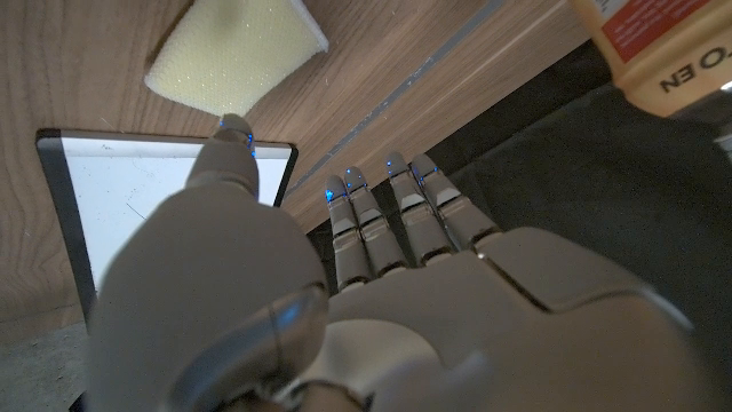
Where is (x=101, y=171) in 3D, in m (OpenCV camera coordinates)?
(-0.216, -0.032, 0.212)

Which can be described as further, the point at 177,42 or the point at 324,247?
the point at 324,247

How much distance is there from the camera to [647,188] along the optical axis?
0.403m

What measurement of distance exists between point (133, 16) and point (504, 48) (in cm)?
39.0

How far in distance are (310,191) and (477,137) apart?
36.1 centimetres

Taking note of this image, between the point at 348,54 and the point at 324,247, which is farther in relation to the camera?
the point at 324,247

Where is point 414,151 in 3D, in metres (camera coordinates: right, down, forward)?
(0.119, -0.123, 0.558)

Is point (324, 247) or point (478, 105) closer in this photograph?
point (478, 105)

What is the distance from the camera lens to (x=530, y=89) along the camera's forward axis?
1.574 feet

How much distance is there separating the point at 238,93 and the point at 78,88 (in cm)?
9.7

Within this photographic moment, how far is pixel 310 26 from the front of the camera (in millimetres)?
181

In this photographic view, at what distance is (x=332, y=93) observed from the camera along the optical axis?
276 mm

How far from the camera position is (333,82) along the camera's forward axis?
26.3cm

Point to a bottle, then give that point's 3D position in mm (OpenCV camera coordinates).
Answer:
[658,50], at (133, -66, 114)

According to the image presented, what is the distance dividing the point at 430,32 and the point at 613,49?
0.168 metres

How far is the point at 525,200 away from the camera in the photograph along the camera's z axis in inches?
19.50

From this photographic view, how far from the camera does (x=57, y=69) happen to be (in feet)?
0.506

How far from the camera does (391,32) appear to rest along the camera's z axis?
0.236 metres
